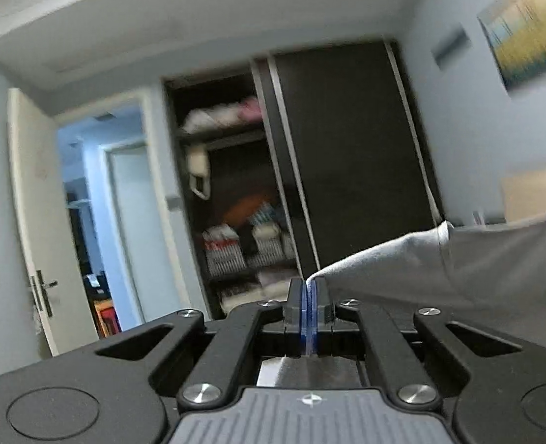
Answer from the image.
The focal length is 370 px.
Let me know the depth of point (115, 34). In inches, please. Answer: 77.6 in
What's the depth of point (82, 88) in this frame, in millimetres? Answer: 2401 mm
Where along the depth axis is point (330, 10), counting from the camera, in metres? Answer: 2.237 m
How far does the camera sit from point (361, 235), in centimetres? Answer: 247.9 cm
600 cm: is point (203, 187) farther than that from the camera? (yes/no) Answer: No
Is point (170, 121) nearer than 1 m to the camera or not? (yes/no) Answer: No
